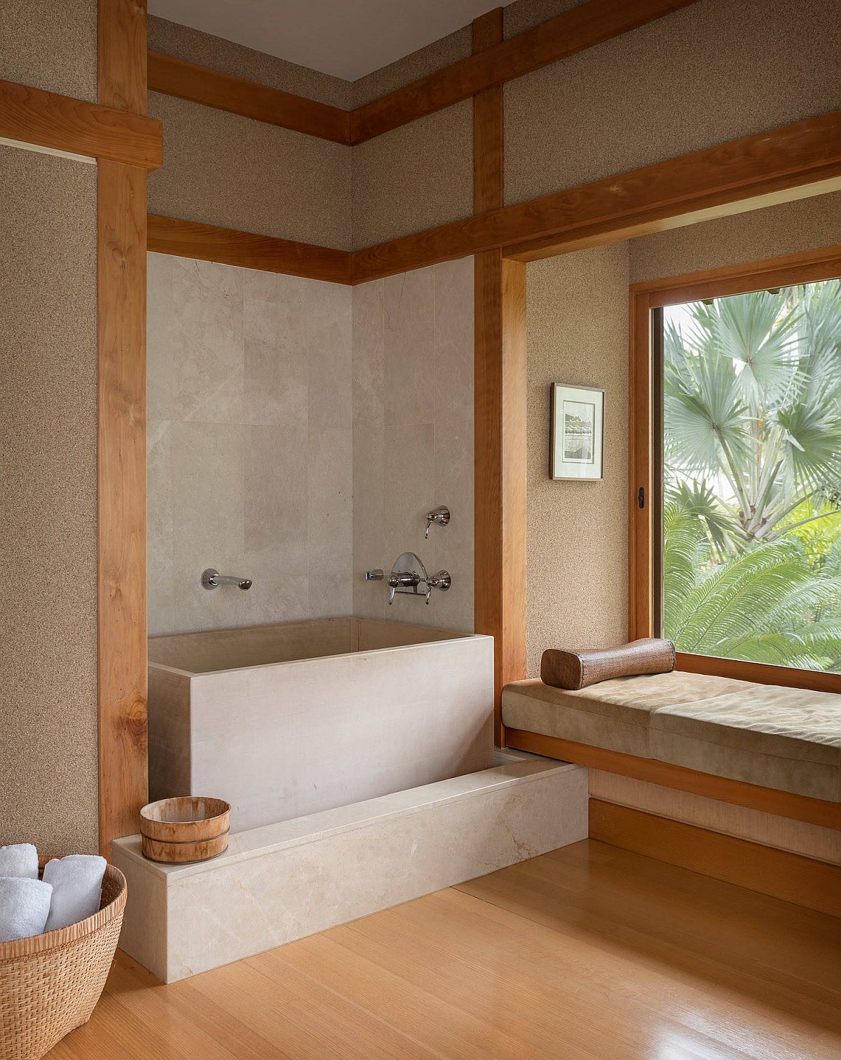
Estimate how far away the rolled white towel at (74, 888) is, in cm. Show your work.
Opposite edges: (73, 854), (73, 924)
Real span: about 16.0 cm
Apparent span = 924 - 854 = 70 px
Focal length: about 950 px
Depth = focal length * real span / apparent span = 950 * 16.0 / 70 = 217.1 cm
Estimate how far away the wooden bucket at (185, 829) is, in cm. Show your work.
Opposite edges: (140, 828), (229, 828)
Real span: about 22.6 cm
Apparent span = 229 - 140 = 89 px
Depth = focal length * real span / apparent span = 950 * 22.6 / 89 = 241.2 cm
